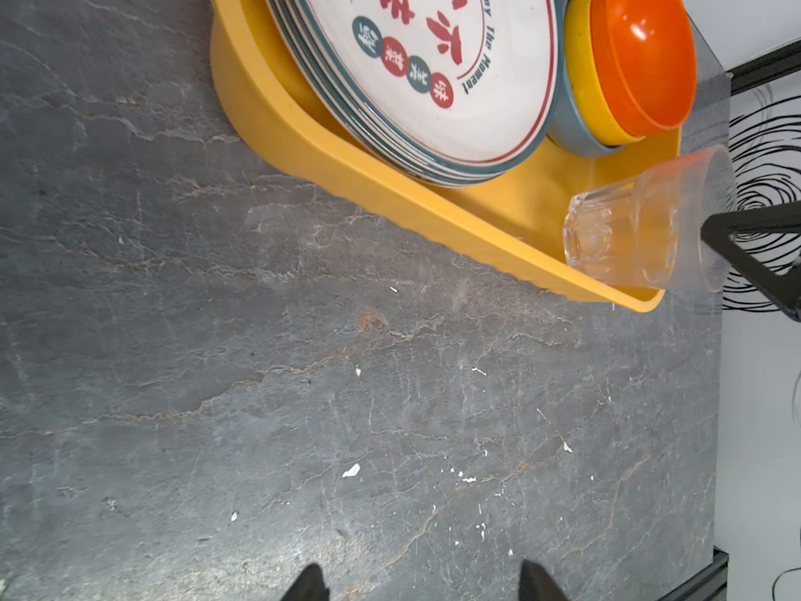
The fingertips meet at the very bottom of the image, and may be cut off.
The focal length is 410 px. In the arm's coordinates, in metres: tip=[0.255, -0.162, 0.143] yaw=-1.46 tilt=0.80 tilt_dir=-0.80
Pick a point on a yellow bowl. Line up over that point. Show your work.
Yellow bowl: pixel (603, 124)
Where the gripper would land: (242, 457)
Gap right in the picture ~ 0.228 m
Gap up in the picture ~ 0.199 m
Picture right, in the arm's axes = (cos(yaw), sin(yaw)) = (cos(-1.46), sin(-1.46)) = (0.111, -0.994)
Picture up, in the arm's axes = (-sin(yaw), cos(yaw)) = (0.994, 0.111)
Move = gap right * picture right + gap up * picture up = 0.228 * (0.111, -0.994) + 0.199 * (0.994, 0.111) = (0.223, -0.205) m
New position = tip + move = (0.255, -0.162) + (0.223, -0.205) = (0.478, -0.367) m
Distance to move = sqrt(0.223**2 + (-0.205)**2) = 0.303 m
Lined up before the move (within 0.02 m)? 0.303 >= 0.02, so no
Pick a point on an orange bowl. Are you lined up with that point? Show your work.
Orange bowl: pixel (644, 38)
Where the gripper would land: (242, 457)
Gap right in the picture ~ 0.269 m
Gap up in the picture ~ 0.268 m
Picture right, in the arm's axes = (cos(yaw), sin(yaw)) = (cos(-1.46), sin(-1.46)) = (0.111, -0.994)
Picture up, in the arm's axes = (-sin(yaw), cos(yaw)) = (0.994, 0.111)
Move = gap right * picture right + gap up * picture up = 0.269 * (0.111, -0.994) + 0.268 * (0.994, 0.111) = (0.296, -0.238) m
New position = tip + move = (0.255, -0.162) + (0.296, -0.238) = (0.551, -0.400) m
Distance to move = sqrt(0.296**2 + (-0.238)**2) = 0.380 m
Lined up (within 0.02 m)? 0.380 >= 0.02, so no
